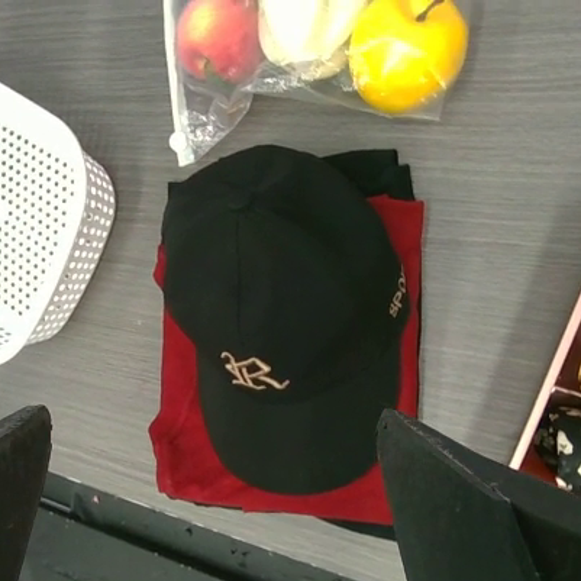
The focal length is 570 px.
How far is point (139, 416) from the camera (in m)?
0.553
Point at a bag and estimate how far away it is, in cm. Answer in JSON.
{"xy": [378, 57], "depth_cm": 38.7}
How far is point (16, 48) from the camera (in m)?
0.602
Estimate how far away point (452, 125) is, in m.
0.428
